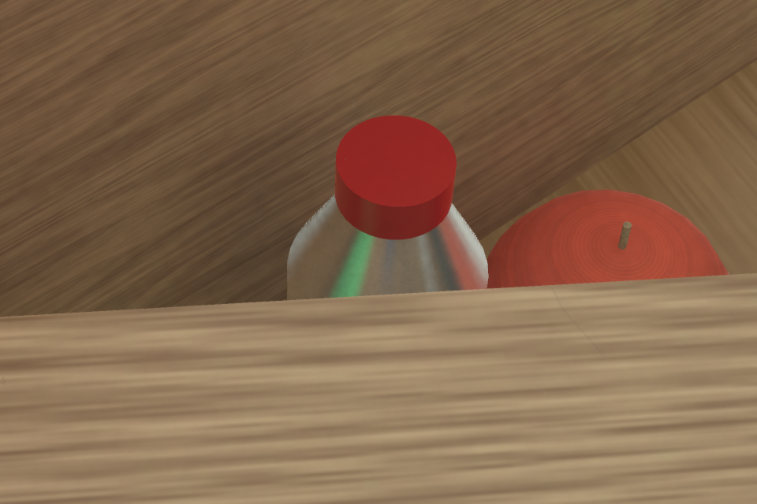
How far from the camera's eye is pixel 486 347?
0.23 meters

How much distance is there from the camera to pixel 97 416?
0.21 m

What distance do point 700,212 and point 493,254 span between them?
0.388ft

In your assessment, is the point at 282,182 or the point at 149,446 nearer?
the point at 149,446

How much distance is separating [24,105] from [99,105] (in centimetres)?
2.3

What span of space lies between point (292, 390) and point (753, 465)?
0.06m

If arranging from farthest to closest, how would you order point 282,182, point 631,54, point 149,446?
point 631,54, point 282,182, point 149,446

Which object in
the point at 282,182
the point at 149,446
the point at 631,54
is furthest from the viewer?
the point at 631,54

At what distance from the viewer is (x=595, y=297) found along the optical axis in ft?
0.76

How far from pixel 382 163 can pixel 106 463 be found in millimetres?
206

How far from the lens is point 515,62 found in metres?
0.52

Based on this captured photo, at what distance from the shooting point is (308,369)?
22.1 cm

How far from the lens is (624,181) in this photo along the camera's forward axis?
0.60 m

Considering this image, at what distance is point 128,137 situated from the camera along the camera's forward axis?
0.41 meters

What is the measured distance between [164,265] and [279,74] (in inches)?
2.56

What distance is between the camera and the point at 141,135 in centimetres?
41.2

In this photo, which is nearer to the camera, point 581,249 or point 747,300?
point 747,300

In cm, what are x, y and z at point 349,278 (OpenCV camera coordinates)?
(-0.7, 0.7, 42.1)

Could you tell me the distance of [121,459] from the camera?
212 millimetres

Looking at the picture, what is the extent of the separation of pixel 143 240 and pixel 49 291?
30 millimetres

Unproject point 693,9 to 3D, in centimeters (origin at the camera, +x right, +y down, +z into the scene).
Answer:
(11.0, -8.5, 57.6)

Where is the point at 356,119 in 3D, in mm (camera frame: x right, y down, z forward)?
(-6, -38, 474)

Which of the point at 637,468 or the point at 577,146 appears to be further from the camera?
the point at 577,146
